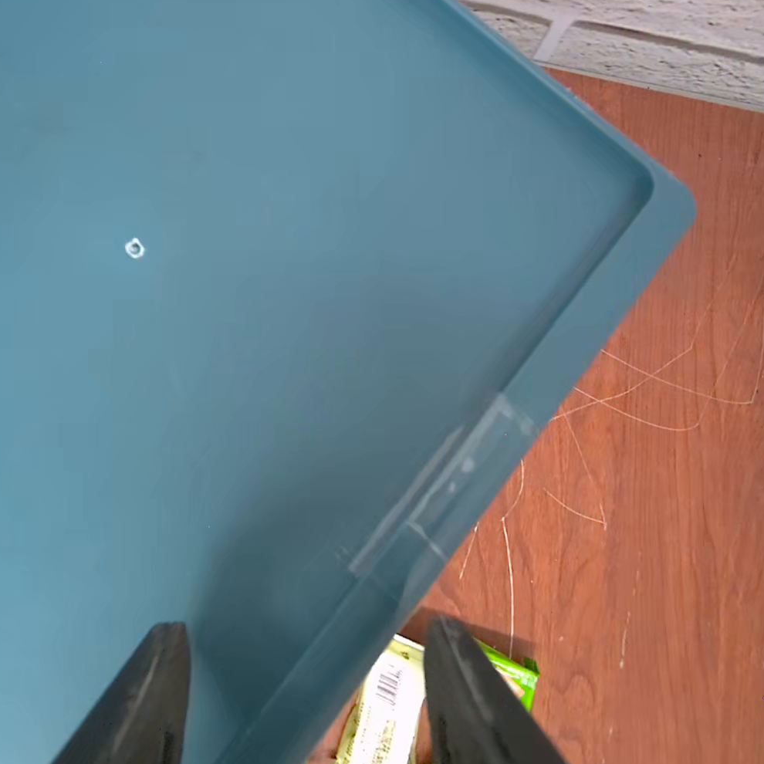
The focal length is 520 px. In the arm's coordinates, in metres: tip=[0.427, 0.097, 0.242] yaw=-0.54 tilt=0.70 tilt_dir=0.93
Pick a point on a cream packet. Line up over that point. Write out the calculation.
Cream packet: pixel (383, 723)
Spot straight below the gripper: (316, 648)
Offset right in the picture ≈ 0.052 m
Offset up in the picture ≈ -0.085 m
Picture right, in the arm's axes = (cos(yaw), sin(yaw)) = (cos(-0.54), sin(-0.54)) = (0.858, -0.514)
Picture up, in the arm's axes = (-sin(yaw), cos(yaw)) = (0.514, 0.858)
Move = offset right * picture right + offset up * picture up = 0.052 * (0.858, -0.514) + (-0.085) * (0.514, 0.858) = (0.001, -0.100) m
New position = tip + move = (0.427, 0.097) + (0.001, -0.100) = (0.428, -0.003) m
Distance to move = sqrt(0.001^2 + (-0.100)^2) = 0.100 m
Lined up already (within 0.02 m)? 0.100 >= 0.02, so no
